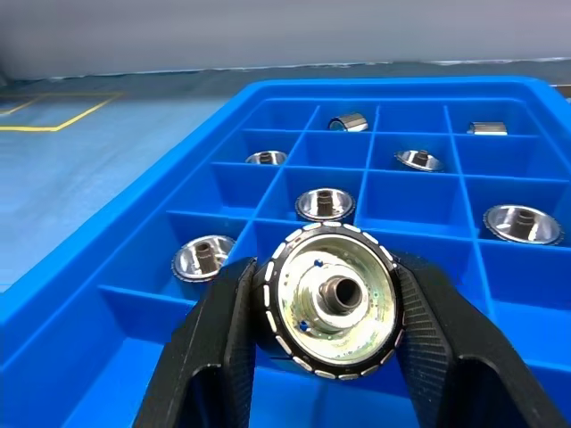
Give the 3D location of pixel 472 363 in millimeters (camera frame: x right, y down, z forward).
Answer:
(32, 26, 61)

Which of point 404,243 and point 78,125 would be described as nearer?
point 404,243

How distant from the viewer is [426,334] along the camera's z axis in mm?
70

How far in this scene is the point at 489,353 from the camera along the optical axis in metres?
0.062

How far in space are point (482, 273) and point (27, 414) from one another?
0.166 m

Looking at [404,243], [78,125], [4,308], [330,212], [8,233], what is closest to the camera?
[4,308]

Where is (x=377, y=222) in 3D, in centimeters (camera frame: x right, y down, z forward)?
(5.5, 0.4, 21.5)

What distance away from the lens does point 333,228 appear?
93 millimetres

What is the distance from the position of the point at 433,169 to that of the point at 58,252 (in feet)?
0.670

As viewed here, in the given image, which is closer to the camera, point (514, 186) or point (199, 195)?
point (514, 186)

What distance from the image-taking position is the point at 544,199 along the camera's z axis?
178mm

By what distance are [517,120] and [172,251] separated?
0.243 m

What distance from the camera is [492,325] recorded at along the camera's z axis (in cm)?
6.6

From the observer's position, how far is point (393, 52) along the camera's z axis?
533 mm

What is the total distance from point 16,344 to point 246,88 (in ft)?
0.793

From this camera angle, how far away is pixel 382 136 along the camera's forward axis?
0.238 meters

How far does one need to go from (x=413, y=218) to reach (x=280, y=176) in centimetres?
8.3

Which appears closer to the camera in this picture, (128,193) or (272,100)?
(128,193)

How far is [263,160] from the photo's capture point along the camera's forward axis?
243 mm

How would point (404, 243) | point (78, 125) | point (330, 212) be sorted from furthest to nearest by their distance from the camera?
1. point (78, 125)
2. point (330, 212)
3. point (404, 243)

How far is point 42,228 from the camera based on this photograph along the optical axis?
26.7cm

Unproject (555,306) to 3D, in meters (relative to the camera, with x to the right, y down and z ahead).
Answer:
(0.117, 0.040, 0.152)

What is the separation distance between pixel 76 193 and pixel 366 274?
0.981 ft
